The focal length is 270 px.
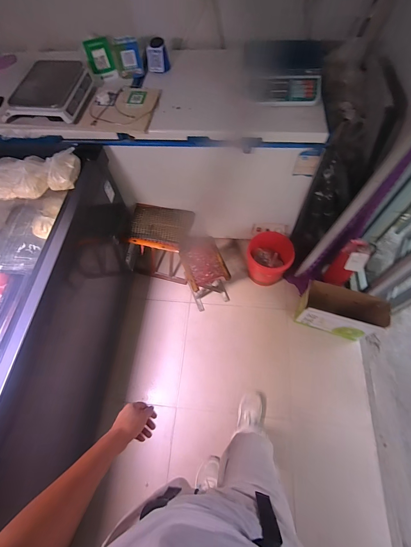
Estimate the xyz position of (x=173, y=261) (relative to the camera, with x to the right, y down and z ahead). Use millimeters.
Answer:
(-222, -84, 1837)

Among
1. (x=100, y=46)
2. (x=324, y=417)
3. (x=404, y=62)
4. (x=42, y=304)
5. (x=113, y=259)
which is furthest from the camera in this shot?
(x=113, y=259)

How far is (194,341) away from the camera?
166.2 cm

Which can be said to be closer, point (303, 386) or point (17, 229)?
point (17, 229)

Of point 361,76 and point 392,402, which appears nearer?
point 361,76

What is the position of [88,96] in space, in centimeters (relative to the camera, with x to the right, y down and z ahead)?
(-55.0, -83.9, 125.5)

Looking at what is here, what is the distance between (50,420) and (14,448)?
177mm

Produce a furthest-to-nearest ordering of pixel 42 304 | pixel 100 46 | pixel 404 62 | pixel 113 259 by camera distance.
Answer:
pixel 113 259 → pixel 100 46 → pixel 404 62 → pixel 42 304

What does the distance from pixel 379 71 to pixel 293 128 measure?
0.565m

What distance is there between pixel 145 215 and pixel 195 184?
355 mm

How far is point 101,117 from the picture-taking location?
1229mm

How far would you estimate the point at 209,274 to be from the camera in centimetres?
153.0

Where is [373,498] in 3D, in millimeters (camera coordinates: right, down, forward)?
(846, 1135, 1340)

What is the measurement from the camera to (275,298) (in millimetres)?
1804

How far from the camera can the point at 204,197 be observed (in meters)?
1.669

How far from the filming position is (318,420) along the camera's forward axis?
146.8 cm

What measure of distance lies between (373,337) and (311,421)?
70.8 cm

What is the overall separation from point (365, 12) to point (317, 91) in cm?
45.9

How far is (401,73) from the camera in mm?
1128

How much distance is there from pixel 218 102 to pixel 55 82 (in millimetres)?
749

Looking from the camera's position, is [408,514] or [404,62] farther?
[408,514]

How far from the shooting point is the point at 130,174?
4.821 feet

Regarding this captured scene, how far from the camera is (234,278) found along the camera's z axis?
6.198 feet
